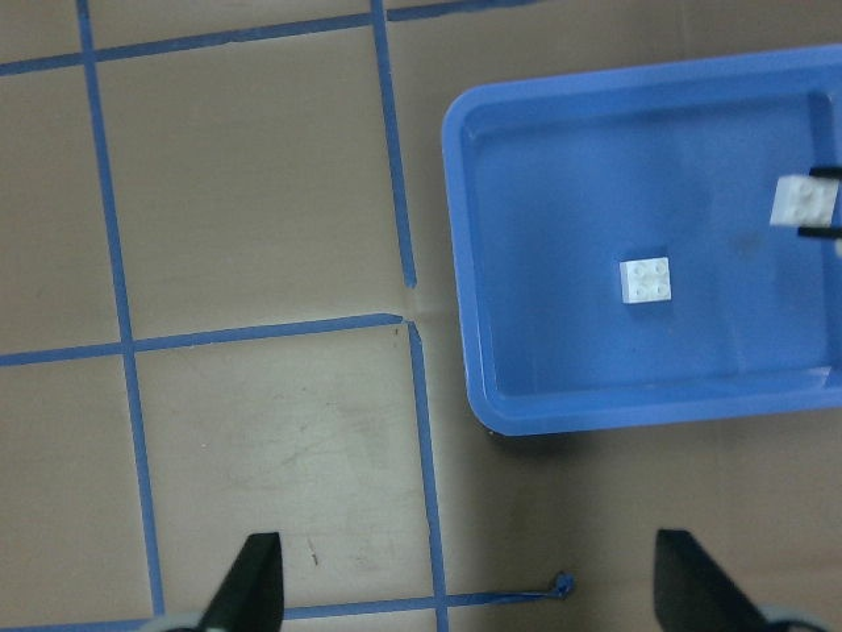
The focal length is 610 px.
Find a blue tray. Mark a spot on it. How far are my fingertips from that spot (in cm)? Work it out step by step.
Where the fingertips would meet: pixel (471, 537), depth ≈ 16.0 cm
Blue tray: pixel (580, 174), depth ≈ 48.9 cm
Ahead = object depth − fingertip depth = 48.9 − 16.0 = 32.9 cm
Right of the fingertips ≈ 11.3 cm
Down from the fingertips ≈ -17.3 cm
Total distance = √(ahead² + right² + down²) = √(32.9² + 11.3² + (-17.3)²) = 38.9 cm
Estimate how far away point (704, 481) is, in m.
0.497
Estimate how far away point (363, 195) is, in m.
0.496
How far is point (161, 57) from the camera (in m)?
0.496
